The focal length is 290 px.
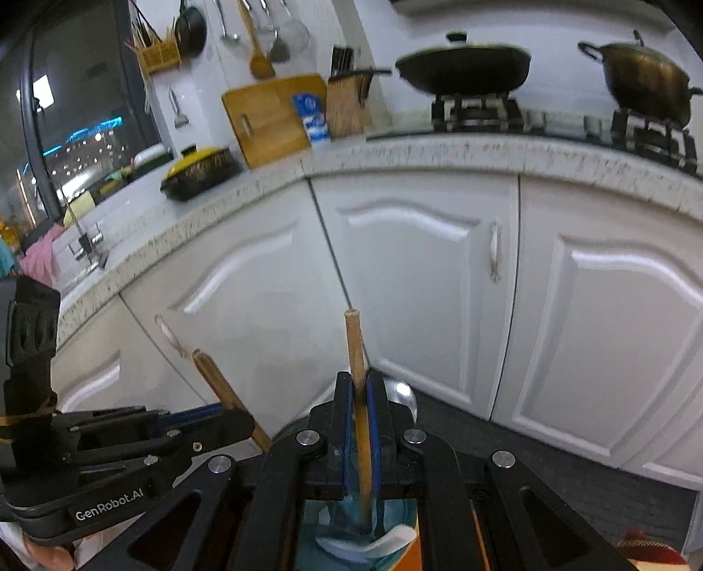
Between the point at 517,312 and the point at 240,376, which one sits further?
the point at 240,376

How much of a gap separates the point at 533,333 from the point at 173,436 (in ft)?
1.761

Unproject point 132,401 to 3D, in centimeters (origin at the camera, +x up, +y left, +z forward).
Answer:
(-21.7, 43.2, 40.2)

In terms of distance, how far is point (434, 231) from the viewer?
18.87 inches

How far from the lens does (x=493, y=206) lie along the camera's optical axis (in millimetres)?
375

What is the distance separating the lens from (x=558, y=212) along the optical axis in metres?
0.305

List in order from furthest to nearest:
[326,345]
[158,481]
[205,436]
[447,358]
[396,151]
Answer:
[326,345]
[447,358]
[396,151]
[205,436]
[158,481]

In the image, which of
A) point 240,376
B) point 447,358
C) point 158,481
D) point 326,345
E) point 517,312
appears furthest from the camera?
point 326,345

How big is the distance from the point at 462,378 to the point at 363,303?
0.331 metres

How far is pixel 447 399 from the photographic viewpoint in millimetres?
744

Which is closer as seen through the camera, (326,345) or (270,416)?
(270,416)

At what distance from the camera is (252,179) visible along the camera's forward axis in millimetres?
515

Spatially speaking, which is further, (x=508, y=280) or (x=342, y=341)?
(x=342, y=341)

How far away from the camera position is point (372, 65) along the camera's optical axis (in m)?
0.821

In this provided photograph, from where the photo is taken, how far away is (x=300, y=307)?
690mm

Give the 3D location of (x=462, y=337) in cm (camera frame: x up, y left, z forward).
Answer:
(-11.1, -24.1, 58.1)

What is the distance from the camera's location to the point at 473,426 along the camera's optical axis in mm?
701

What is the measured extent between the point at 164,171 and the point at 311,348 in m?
0.801

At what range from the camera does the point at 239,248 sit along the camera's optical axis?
0.535 meters

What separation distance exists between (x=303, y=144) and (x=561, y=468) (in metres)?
1.245

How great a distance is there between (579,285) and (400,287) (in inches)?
14.96

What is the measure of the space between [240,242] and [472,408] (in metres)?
0.724

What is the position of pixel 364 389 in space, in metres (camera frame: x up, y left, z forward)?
(-0.042, -0.005, 0.111)
